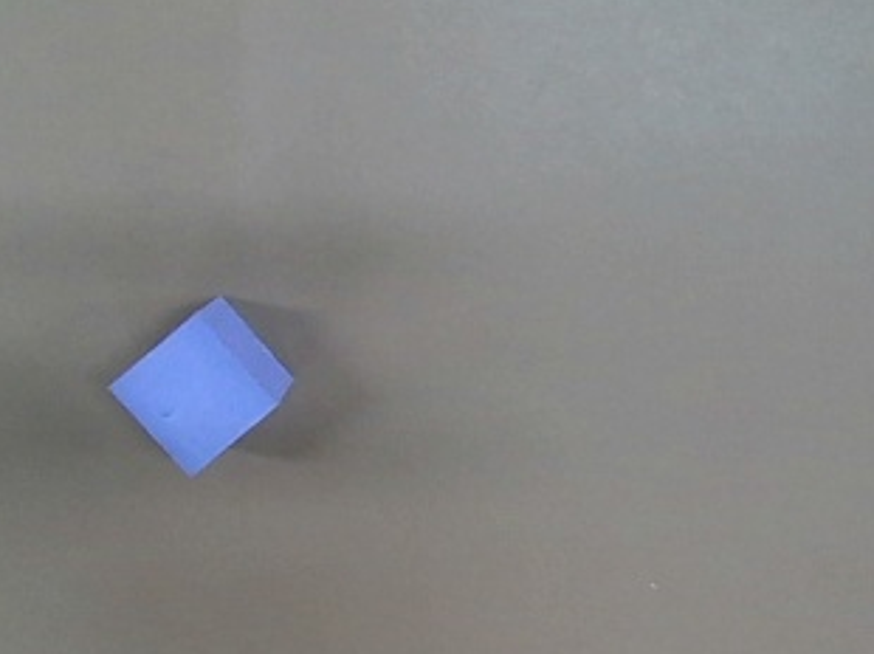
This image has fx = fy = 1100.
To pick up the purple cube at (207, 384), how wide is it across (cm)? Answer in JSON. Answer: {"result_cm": 7.4}
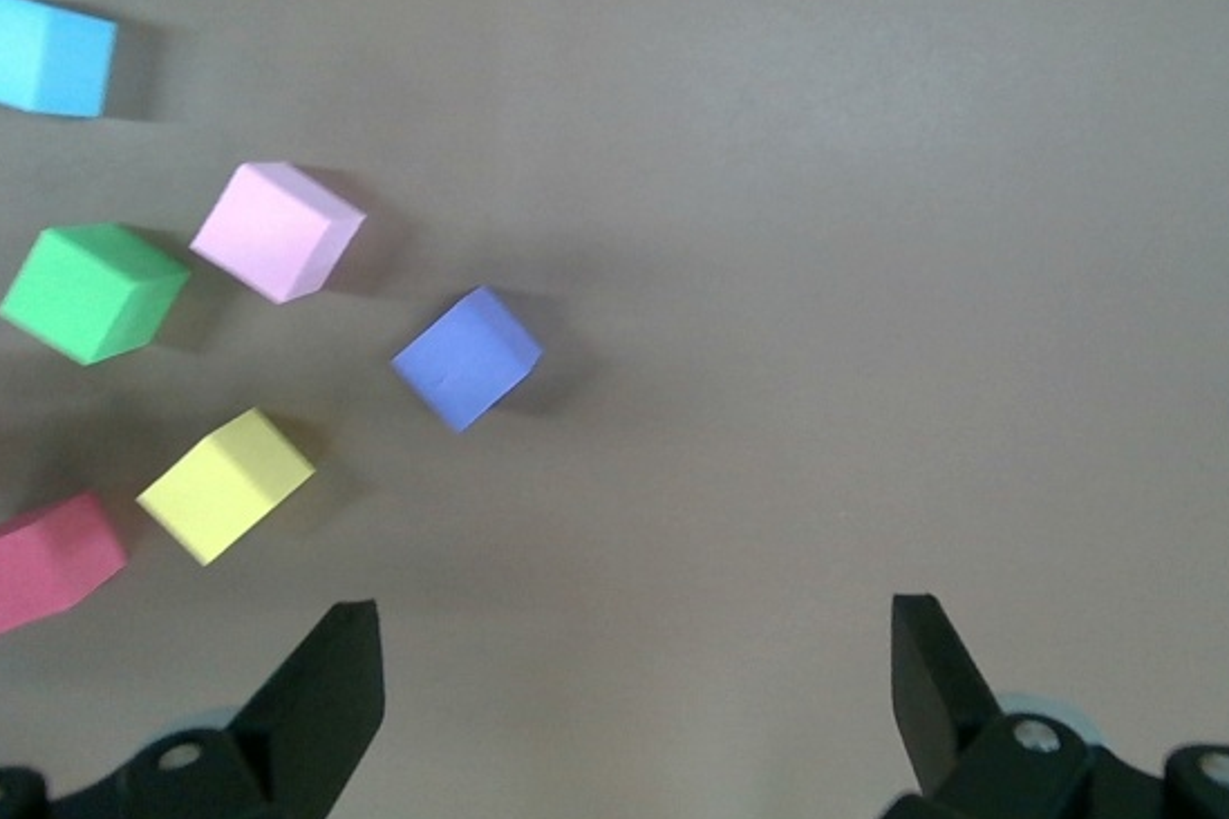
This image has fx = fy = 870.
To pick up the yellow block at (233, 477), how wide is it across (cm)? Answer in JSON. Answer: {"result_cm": 5.9}
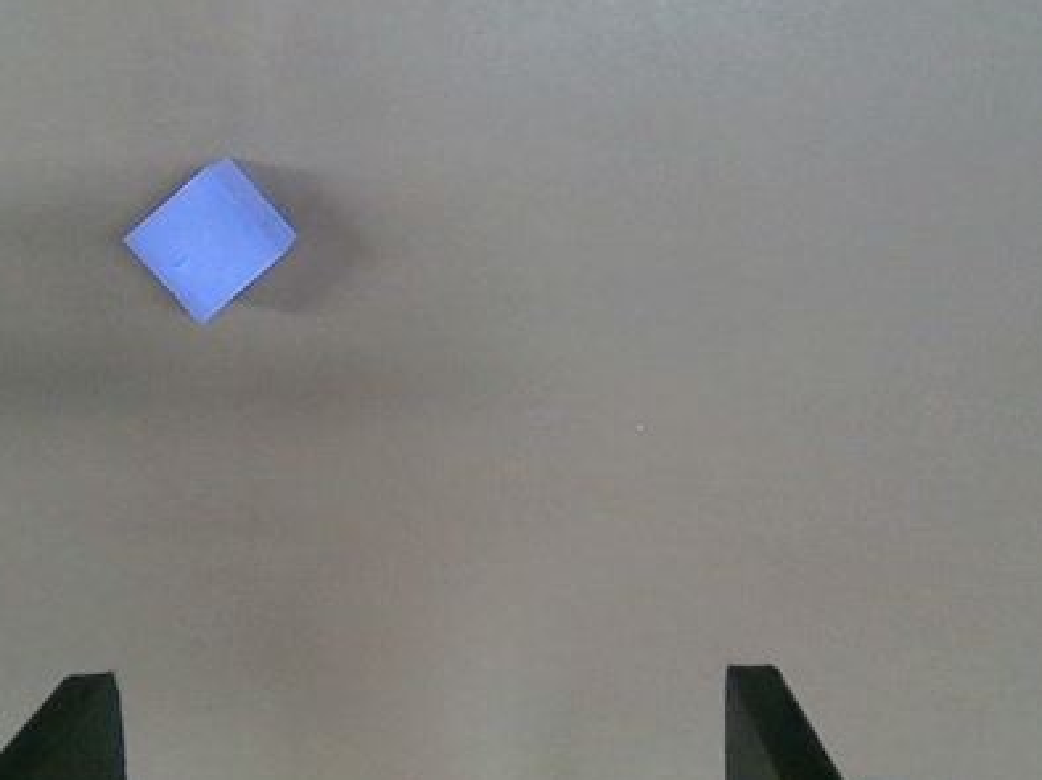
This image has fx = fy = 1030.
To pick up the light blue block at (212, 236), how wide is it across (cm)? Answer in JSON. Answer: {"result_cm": 6.9}
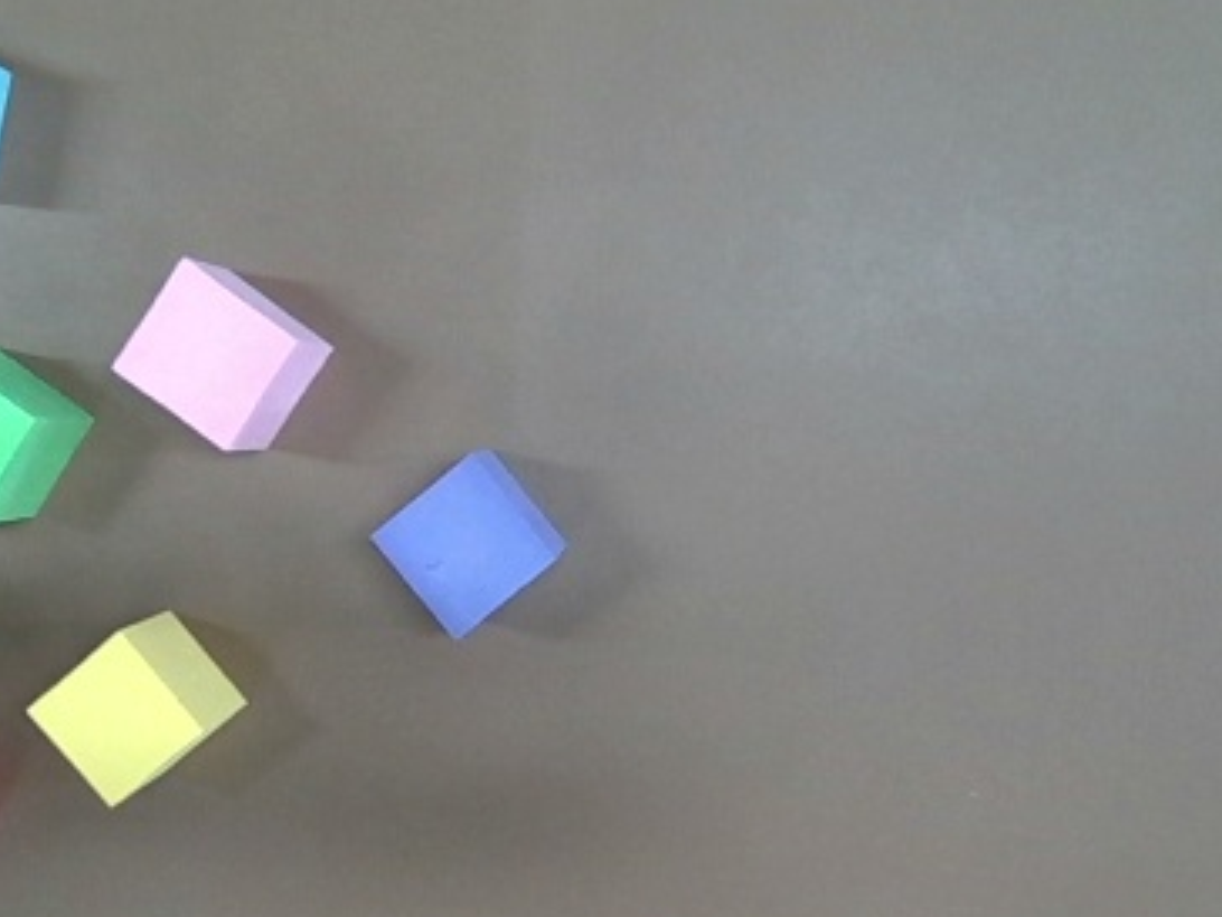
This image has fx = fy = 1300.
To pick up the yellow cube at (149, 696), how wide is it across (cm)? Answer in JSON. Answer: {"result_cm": 7.7}
